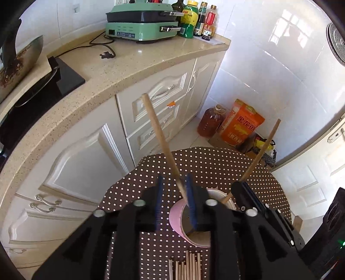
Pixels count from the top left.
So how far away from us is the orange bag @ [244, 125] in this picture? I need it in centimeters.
Close to 90.2cm.
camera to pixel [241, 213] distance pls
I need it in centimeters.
About 7.0cm from the camera.
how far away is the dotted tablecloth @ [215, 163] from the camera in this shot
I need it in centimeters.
Approximately 29.5cm.
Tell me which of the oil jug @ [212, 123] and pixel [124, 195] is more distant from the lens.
My answer is the oil jug @ [212, 123].
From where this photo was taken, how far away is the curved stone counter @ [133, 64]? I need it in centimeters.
About 30.9cm.
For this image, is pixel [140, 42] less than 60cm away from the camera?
yes
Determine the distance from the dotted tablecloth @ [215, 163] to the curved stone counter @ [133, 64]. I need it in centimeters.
Somewhere around 33.7cm.
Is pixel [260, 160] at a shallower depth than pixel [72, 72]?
no
